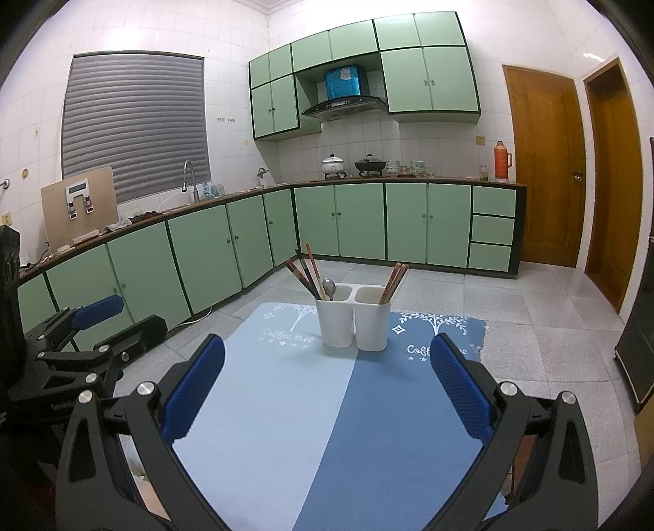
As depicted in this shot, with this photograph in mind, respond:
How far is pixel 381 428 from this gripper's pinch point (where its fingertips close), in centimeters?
30.3

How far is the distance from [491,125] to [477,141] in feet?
0.775

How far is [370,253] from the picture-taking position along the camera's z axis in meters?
2.288

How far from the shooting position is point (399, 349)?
1.635 ft

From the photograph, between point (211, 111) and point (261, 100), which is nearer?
point (211, 111)

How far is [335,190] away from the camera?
221.4cm

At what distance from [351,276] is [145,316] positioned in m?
1.618

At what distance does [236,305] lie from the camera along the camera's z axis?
180.8 centimetres

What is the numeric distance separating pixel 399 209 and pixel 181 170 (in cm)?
194.9

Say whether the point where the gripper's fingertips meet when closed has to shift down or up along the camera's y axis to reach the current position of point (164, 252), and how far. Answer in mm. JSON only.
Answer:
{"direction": "up", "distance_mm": 130}

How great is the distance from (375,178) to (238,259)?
1.307m

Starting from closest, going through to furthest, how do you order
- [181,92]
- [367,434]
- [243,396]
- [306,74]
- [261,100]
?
[367,434] → [243,396] → [181,92] → [306,74] → [261,100]

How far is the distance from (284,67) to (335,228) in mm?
1863

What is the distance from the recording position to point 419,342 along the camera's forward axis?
509mm

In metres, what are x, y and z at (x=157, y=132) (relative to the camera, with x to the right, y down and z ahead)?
(-1.446, -1.145, 1.531)

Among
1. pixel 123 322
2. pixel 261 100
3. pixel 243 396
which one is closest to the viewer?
pixel 243 396

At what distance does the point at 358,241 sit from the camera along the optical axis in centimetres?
230.6

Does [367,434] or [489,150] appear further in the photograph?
[489,150]

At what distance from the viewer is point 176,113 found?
163.3cm

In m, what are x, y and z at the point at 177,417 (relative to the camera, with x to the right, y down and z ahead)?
(-0.054, 0.054, 0.066)

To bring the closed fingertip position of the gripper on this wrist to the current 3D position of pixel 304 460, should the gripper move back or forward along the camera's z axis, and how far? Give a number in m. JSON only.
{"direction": "forward", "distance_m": 0.154}

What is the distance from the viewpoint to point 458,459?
9.57 inches

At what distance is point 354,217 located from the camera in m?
2.229

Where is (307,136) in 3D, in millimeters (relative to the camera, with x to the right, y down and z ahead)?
(-230, -1548, 2668)

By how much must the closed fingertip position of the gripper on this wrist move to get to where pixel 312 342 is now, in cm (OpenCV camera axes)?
(-3.5, 13.6, 42.5)

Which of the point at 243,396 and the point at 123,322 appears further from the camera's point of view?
the point at 123,322

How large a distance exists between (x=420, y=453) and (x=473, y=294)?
5.314ft
